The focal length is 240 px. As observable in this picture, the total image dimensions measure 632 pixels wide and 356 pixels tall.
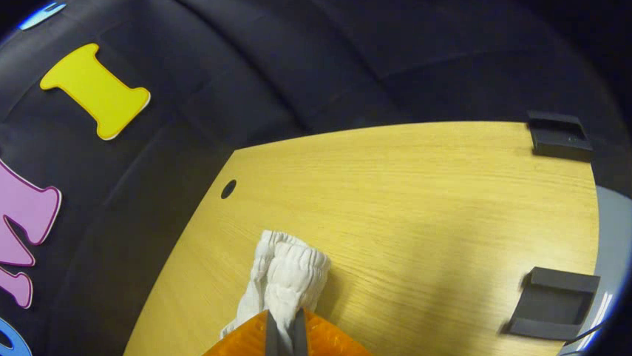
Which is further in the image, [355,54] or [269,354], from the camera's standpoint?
[355,54]

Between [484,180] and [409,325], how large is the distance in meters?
0.16

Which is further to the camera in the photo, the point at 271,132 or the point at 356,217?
the point at 271,132

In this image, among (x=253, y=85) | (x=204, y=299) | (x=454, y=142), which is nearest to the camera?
(x=454, y=142)

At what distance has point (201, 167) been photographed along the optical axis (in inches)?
23.16

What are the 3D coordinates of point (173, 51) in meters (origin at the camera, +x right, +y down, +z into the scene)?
(-0.360, -0.415, 0.472)

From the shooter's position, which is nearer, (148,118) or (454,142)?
(454,142)

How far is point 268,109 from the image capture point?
0.68 meters

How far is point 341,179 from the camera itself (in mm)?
307

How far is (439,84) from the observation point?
0.53 metres

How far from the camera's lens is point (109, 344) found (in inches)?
11.32

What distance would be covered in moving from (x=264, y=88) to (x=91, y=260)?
0.70 m

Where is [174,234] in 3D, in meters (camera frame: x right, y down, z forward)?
(-0.366, 0.159, 0.515)

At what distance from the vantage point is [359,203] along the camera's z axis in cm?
26.0

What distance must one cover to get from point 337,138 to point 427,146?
165 millimetres

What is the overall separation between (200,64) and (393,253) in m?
0.69

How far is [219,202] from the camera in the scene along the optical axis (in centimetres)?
50.0

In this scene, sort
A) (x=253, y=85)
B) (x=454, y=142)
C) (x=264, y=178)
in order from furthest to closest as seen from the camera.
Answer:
(x=253, y=85) > (x=264, y=178) > (x=454, y=142)

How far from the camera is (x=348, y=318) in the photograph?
0.17 metres

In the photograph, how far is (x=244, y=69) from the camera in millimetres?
615

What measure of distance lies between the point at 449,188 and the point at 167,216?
0.59 metres

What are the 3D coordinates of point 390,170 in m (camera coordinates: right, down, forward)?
(0.086, -0.011, 0.265)

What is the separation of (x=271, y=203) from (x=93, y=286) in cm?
50.4
